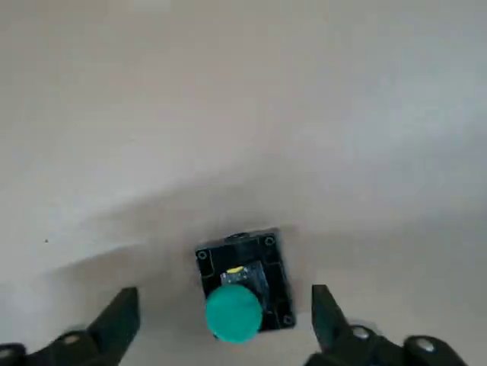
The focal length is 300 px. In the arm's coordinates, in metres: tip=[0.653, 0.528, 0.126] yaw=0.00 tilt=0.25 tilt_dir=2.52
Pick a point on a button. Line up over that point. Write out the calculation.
Button: pixel (241, 293)
Where the gripper would land: (255, 254)
Offset right in the image ≈ -0.004 m
Offset up in the image ≈ -0.020 m
Image right, in the arm's axes = (cos(yaw), sin(yaw)) = (cos(0.00), sin(0.00)) = (1.000, 0.000)
Image up, in the arm's axes = (-sin(yaw), cos(yaw)) = (0.000, 1.000)
Move = offset right * image right + offset up * image up = -0.004 * (1.000, 0.000) + (-0.020) * (0.000, 1.000) = (-0.004, -0.020) m
Goal = tip + move = (0.653, 0.528) + (-0.004, -0.020) = (0.649, 0.508) m
Length of the move = sqrt((-0.004)^2 + (-0.020)^2) = 0.02040 m
Lined up to begin with (within 0.02 m)? 0.02040 >= 0.02, so no
